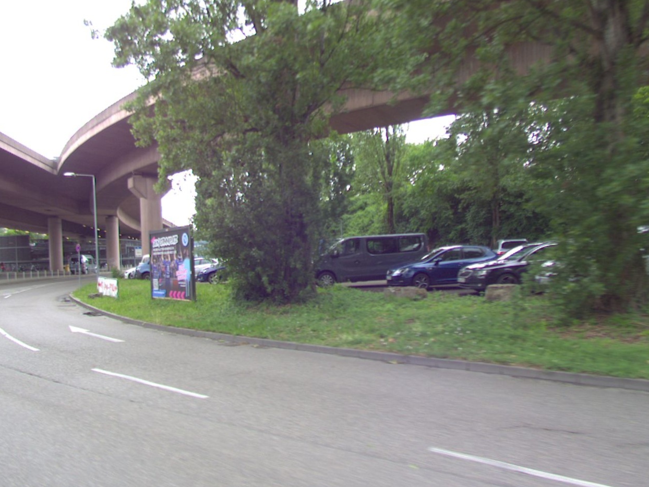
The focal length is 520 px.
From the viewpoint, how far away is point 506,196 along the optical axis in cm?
3660

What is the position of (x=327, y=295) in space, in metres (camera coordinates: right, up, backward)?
(0.08, -1.47, -15.04)

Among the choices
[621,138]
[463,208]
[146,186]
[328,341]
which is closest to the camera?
[621,138]

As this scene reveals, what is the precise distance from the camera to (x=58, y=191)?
72.3m

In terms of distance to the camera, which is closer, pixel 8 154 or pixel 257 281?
pixel 257 281

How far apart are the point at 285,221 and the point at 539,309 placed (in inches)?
287

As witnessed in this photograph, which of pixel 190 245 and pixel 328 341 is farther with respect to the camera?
pixel 190 245

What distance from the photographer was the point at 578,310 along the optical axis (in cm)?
998

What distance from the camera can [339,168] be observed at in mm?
14267

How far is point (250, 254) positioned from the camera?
573 inches

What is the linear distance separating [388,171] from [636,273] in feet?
120

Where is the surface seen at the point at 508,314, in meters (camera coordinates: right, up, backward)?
(3.65, -1.39, -10.69)

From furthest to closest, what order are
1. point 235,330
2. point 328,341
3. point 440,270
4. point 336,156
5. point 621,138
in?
point 440,270, point 336,156, point 235,330, point 328,341, point 621,138

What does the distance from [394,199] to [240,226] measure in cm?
3290

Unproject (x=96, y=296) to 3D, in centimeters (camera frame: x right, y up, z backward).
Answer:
(-1126, -255, -2476)

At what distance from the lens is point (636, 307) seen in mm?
9802

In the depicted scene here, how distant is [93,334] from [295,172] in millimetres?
6467

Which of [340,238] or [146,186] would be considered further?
[146,186]

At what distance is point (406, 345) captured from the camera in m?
8.89

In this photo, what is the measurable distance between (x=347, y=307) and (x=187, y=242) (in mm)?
7743

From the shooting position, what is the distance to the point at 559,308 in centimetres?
1068

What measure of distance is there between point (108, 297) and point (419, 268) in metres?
14.6

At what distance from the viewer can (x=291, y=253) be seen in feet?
50.4
